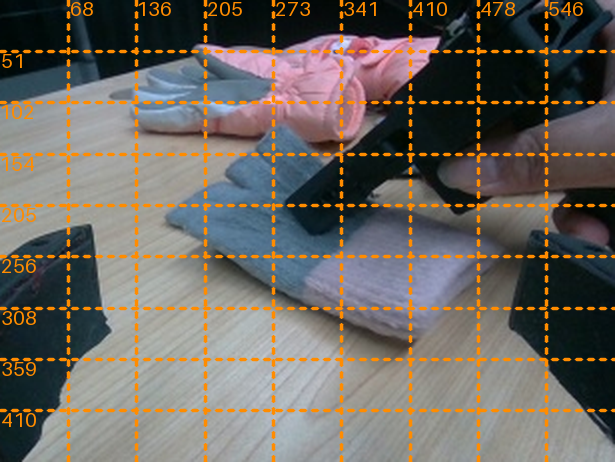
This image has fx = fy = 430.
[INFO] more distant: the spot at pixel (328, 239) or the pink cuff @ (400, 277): spot at pixel (328, 239)
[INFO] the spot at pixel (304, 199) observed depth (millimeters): 204
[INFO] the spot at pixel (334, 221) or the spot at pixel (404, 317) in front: spot at pixel (404, 317)
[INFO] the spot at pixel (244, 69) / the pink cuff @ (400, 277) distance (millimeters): 257
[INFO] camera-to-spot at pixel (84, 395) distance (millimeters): 148
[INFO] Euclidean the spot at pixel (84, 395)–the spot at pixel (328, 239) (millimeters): 119
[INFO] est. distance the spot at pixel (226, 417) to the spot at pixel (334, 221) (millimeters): 97
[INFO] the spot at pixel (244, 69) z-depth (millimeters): 362
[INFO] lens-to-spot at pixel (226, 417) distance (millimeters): 144
